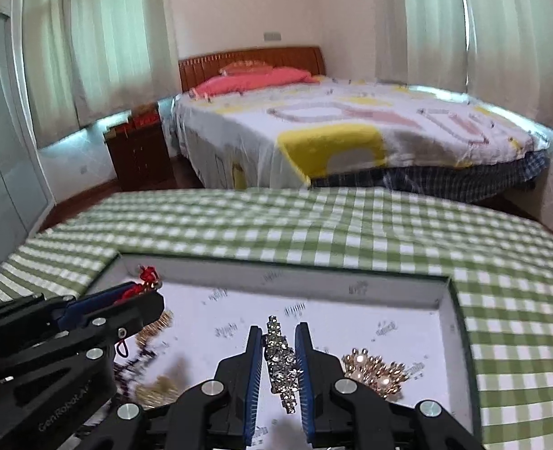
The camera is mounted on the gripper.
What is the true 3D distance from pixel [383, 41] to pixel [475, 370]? Around 213.1 cm
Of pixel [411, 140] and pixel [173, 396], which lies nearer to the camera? Pixel [173, 396]
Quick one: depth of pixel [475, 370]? Around 11.7 cm
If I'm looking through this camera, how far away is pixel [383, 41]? Around 156.1 cm
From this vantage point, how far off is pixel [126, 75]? Around 178.4 cm
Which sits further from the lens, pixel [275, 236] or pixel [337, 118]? Pixel [337, 118]
